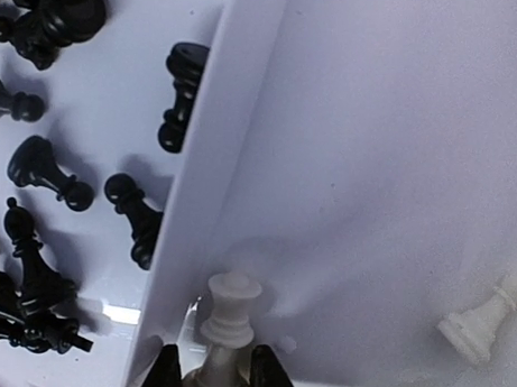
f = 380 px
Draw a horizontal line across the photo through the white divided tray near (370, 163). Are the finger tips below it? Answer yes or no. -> Yes
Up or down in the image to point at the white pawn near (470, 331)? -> Up
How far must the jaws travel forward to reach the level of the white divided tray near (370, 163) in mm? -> 7 mm
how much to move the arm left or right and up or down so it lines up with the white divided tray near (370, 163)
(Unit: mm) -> 32 mm to the right; 56 mm up
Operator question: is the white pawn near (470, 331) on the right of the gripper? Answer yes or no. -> Yes
